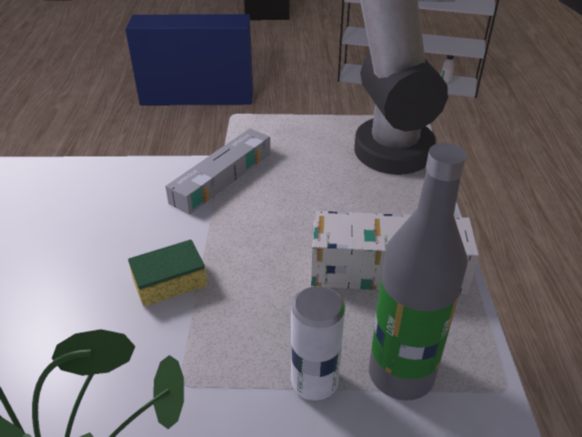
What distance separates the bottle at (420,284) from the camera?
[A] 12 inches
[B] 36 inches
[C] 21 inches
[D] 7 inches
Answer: C
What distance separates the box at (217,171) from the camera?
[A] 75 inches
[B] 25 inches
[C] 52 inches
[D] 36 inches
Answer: D
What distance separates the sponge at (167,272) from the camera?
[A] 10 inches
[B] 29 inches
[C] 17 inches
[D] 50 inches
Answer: B
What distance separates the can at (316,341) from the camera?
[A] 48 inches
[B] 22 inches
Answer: B
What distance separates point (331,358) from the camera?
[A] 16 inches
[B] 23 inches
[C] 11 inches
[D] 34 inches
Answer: B
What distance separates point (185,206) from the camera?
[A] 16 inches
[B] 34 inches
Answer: B
